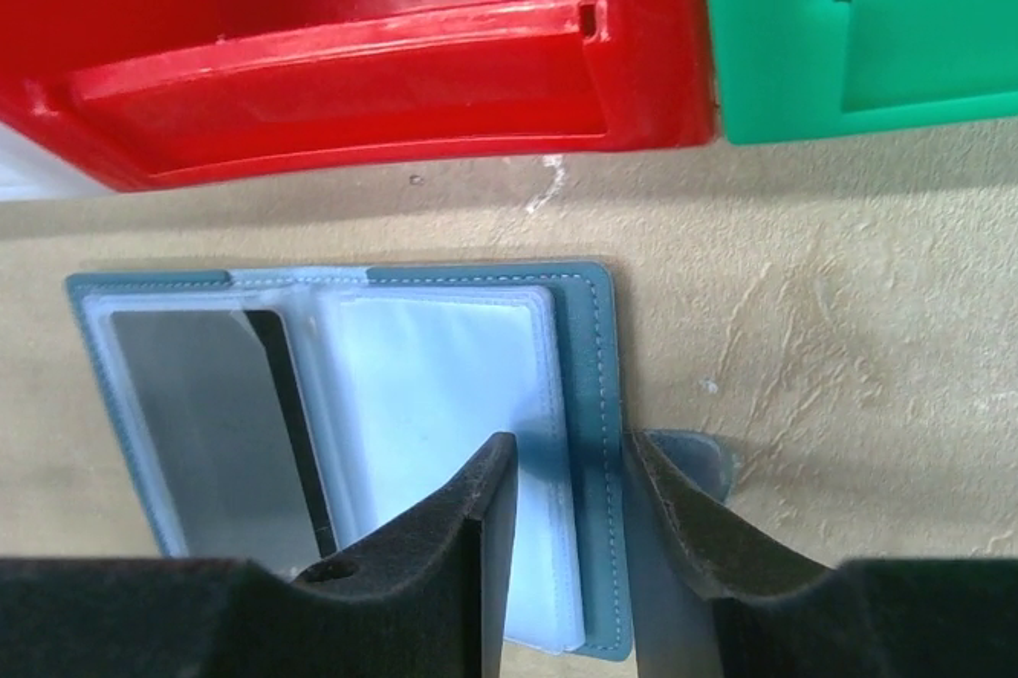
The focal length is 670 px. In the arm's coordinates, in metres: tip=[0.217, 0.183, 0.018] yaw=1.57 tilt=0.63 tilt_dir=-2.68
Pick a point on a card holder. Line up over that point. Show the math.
Card holder: at (303, 382)
Going straight down, the gripper lands at: (575, 435)
Gap right in the picture ~ -0.071 m
Gap up in the picture ~ 0.007 m
Picture right, in the arm's axes = (cos(yaw), sin(yaw)) = (cos(1.57), sin(1.57)) = (0.001, 1.000)
Picture up, in the arm's axes = (-sin(yaw), cos(yaw)) = (-1.000, 0.001)
Move = gap right * picture right + gap up * picture up = -0.071 * (0.001, 1.000) + 0.007 * (-1.000, 0.001) = (-0.007, -0.071) m
New position = tip + move = (0.217, 0.183) + (-0.007, -0.071) = (0.210, 0.112) m
Distance to move = sqrt((-0.007)**2 + (-0.071)**2) = 0.071 m
Lined up before the move (within 0.02 m)? 0.071 >= 0.02, so no
